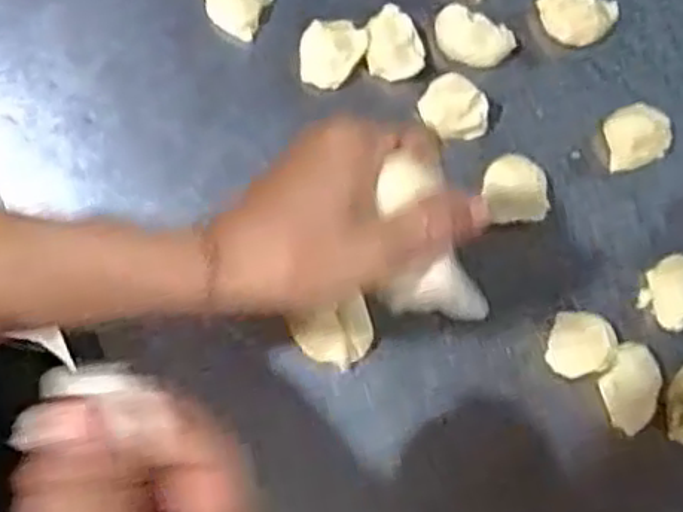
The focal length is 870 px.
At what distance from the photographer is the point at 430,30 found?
605 mm

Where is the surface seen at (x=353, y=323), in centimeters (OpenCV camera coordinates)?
(0.7, 4.1, 53.6)

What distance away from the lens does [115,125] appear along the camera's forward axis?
0.584 m

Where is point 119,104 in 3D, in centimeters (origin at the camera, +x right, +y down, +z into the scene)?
(-15.0, -10.2, 58.4)

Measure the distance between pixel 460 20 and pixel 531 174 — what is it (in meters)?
0.118

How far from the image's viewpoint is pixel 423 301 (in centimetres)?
39.5

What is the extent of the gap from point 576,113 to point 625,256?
0.104m

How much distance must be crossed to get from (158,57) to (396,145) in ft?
0.885

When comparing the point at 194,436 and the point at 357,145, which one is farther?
the point at 357,145

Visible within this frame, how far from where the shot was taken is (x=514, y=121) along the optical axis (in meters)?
0.604

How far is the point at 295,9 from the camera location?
60.7 centimetres

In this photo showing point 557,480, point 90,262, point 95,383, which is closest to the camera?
point 95,383

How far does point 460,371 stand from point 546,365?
0.178ft

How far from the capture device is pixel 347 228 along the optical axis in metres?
0.362

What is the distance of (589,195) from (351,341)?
0.198 metres

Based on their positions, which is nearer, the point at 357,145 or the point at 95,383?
the point at 95,383

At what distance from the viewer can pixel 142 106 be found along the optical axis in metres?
0.587

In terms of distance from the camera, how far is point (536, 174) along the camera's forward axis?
1.902 feet

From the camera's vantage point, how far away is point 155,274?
0.358m

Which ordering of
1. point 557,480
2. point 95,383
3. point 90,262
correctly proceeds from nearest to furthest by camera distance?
point 95,383
point 90,262
point 557,480

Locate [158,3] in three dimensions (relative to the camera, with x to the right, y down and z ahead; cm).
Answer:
(-12.6, -17.4, 59.2)

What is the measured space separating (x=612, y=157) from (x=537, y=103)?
0.205ft

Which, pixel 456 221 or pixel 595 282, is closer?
pixel 456 221
